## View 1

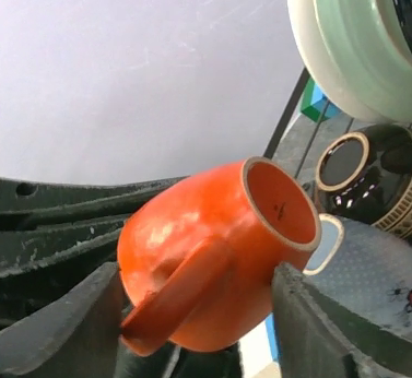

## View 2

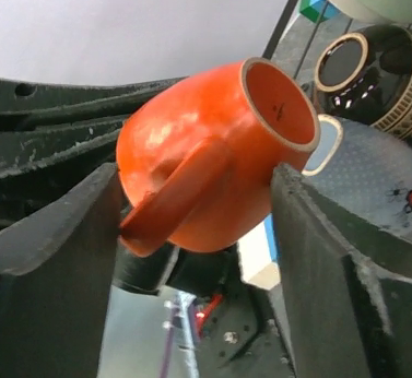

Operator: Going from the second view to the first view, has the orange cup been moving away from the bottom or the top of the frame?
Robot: The top
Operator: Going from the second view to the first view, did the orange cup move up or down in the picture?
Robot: Down
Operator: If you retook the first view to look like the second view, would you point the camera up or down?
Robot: Down
